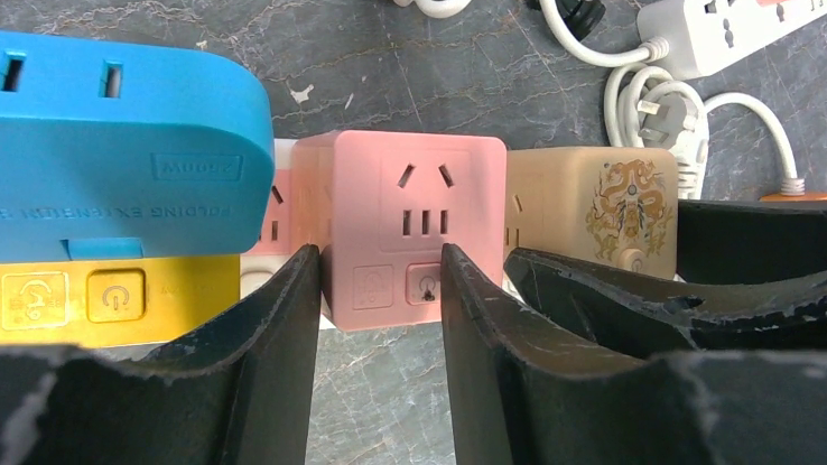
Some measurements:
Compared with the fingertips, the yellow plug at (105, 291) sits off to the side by 2.6 in left.
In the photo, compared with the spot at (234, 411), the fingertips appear higher.
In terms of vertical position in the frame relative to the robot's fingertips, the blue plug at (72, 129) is further up.
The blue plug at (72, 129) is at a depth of 2.8 in.
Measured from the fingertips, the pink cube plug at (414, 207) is 0.7 in away.
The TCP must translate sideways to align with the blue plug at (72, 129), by 1.8 in left.
